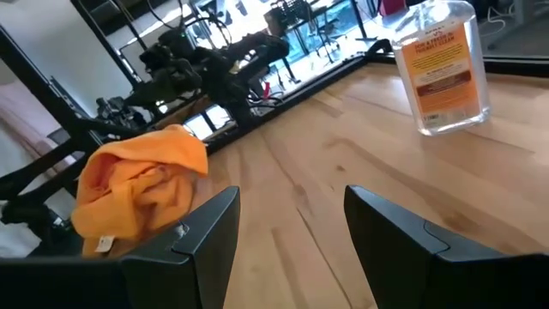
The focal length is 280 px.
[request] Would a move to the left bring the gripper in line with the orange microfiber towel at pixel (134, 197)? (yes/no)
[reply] yes
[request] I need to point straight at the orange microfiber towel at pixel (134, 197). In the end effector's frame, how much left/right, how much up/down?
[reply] left: 238 mm / down: 174 mm
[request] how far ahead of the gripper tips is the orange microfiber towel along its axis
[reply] 307 mm
